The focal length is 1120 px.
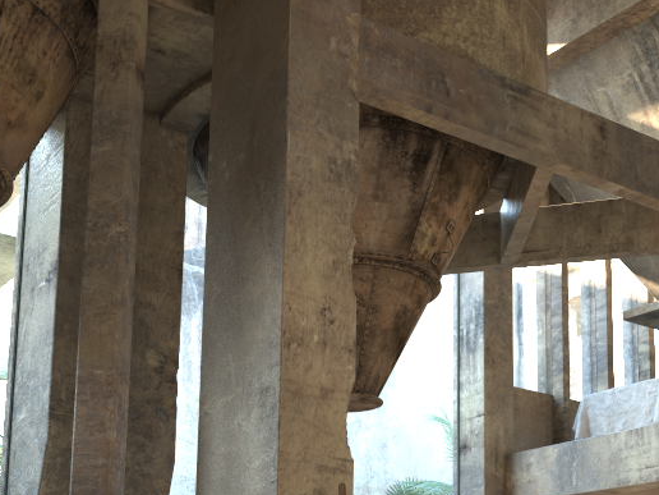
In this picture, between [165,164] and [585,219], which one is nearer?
[165,164]

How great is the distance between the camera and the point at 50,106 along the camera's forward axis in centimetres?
986

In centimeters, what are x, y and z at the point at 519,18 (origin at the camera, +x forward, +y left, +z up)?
(1160, -178, 211)

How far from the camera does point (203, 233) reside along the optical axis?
2047 inches

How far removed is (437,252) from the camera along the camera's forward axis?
458 inches

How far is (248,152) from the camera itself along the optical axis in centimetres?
848

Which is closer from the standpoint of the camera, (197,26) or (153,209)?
(197,26)

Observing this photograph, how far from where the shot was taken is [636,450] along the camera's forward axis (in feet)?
45.8

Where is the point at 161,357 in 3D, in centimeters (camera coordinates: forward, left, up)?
(1102, 165, -106)

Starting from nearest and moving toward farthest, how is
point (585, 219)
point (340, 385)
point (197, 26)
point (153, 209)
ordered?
1. point (340, 385)
2. point (197, 26)
3. point (153, 209)
4. point (585, 219)

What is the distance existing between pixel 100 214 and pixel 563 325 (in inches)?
388

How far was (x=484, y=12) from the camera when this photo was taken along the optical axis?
36.8ft

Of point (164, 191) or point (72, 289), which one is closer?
point (72, 289)

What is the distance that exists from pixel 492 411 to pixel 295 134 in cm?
866

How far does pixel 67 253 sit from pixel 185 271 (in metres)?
40.2

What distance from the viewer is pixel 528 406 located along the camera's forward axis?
16.4m

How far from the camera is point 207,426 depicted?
26.6ft

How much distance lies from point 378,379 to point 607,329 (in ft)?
23.7

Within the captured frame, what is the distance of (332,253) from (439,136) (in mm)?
3591

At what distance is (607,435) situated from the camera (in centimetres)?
1440

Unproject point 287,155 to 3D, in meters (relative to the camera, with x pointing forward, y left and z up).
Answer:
(8.03, 0.29, 0.61)

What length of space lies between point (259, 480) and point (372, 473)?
52.1 meters

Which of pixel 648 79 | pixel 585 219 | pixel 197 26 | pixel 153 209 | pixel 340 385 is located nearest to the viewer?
pixel 340 385
